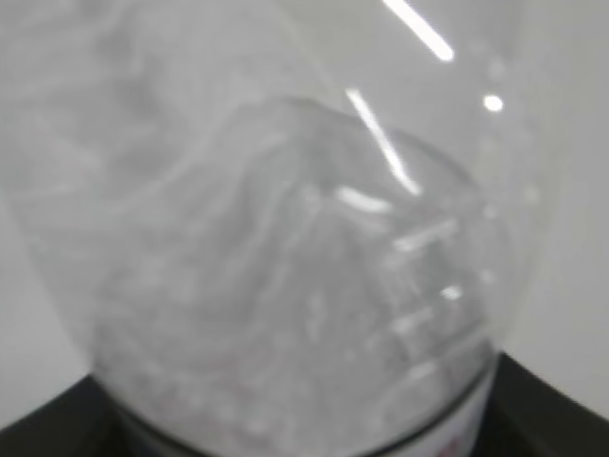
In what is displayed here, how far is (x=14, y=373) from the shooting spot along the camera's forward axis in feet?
0.810

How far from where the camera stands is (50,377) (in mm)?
265

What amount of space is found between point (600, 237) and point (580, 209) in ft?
0.069

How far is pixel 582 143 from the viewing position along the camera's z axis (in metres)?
0.329

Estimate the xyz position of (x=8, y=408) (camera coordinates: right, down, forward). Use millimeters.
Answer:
(-136, 83, 240)

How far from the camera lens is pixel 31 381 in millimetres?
254

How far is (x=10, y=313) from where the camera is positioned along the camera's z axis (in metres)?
0.255

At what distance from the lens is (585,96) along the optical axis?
330 mm

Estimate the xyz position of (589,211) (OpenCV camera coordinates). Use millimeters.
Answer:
(182, -11, 327)

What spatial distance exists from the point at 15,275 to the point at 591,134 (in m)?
0.349

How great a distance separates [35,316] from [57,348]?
21 millimetres

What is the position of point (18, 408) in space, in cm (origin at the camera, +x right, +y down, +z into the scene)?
(-13.4, 8.4, 24.4)

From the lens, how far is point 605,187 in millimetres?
326

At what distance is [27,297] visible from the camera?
26.7 centimetres

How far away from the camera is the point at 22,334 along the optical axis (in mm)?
257
